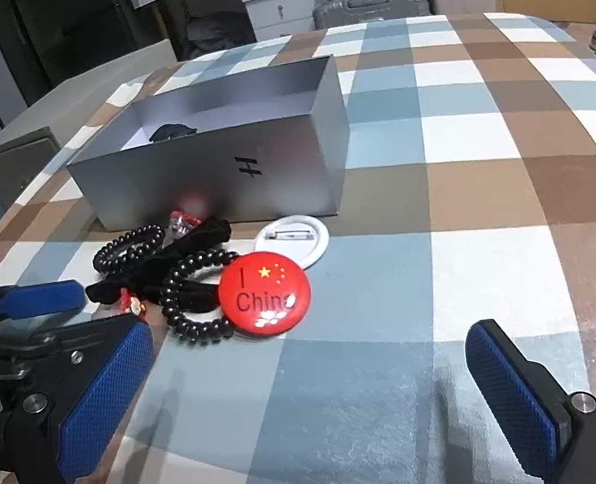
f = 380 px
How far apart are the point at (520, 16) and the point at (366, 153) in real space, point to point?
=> 16.9 inches
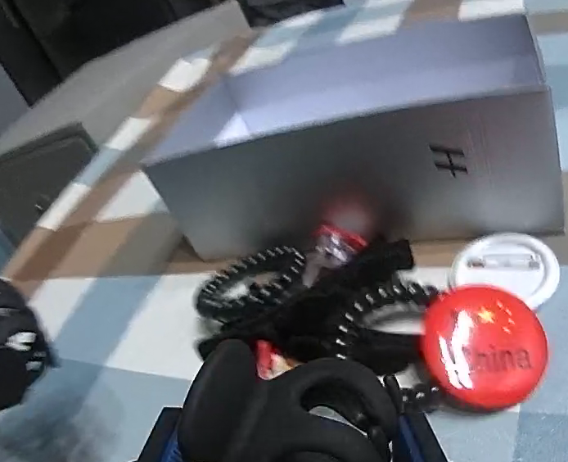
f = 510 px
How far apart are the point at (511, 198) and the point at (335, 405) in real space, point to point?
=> 4.3 inches
